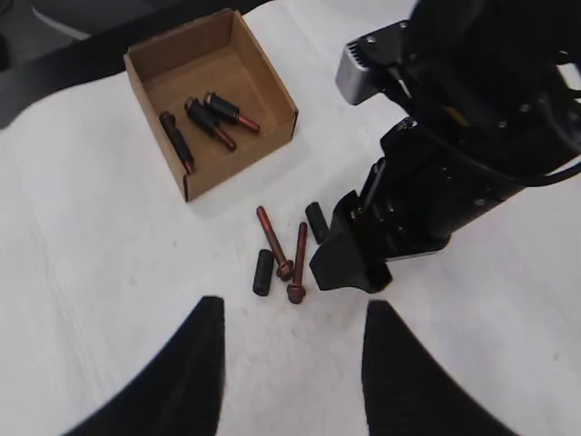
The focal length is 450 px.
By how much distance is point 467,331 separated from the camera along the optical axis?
422 millimetres

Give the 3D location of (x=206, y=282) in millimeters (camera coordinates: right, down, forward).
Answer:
(-78, 76, 411)

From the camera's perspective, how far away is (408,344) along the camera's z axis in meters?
0.095

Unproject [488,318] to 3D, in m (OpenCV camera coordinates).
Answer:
(0.188, 0.114, 0.431)

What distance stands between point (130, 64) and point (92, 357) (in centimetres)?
28.1

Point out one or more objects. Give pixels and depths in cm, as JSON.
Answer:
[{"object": "cardboard box", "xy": [246, 159], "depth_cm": 46.2}]

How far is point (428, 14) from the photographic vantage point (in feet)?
0.714

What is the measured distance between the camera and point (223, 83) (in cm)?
52.4

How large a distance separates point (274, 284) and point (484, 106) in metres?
0.261

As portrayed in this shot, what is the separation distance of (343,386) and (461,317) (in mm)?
133

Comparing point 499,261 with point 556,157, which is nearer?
point 556,157

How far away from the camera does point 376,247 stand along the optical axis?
28.9 cm

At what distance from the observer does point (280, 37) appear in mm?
578

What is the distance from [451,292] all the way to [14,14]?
59.81 inches

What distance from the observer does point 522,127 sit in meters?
0.215

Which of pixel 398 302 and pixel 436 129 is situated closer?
pixel 436 129

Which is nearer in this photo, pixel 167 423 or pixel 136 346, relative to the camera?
pixel 167 423

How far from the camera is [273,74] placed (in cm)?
48.3
